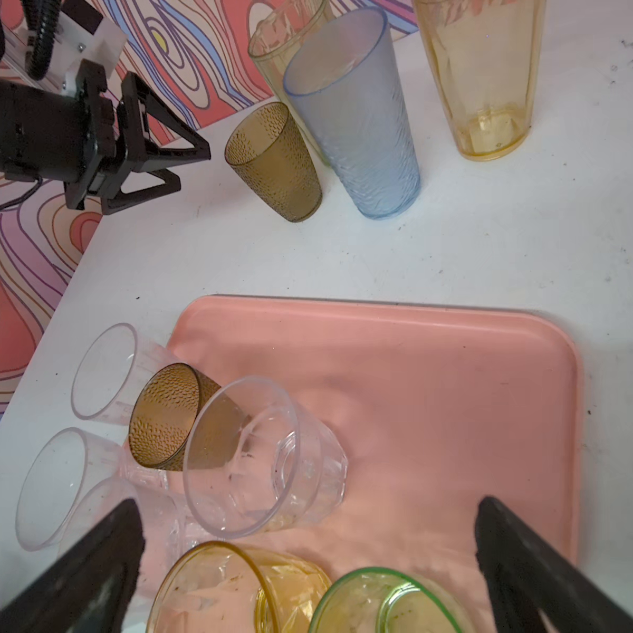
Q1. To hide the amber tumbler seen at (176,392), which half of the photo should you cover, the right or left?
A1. left

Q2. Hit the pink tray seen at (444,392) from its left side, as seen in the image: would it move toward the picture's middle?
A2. no

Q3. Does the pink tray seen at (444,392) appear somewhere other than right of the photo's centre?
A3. no

